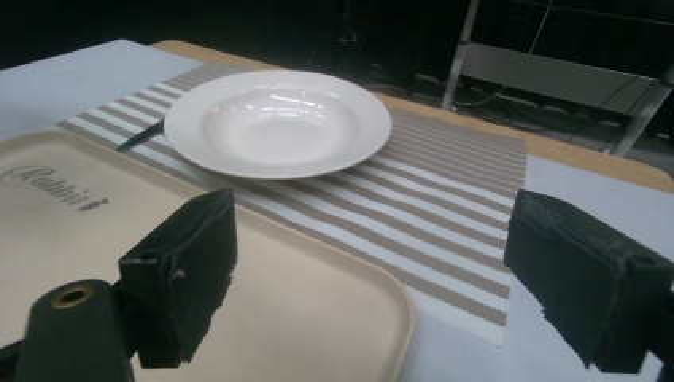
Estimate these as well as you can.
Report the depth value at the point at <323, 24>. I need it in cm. 147
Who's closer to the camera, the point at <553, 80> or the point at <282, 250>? point at <282, 250>
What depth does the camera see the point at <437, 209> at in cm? 29
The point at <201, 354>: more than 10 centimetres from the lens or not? yes
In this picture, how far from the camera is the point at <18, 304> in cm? 20
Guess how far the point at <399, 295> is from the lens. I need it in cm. 21
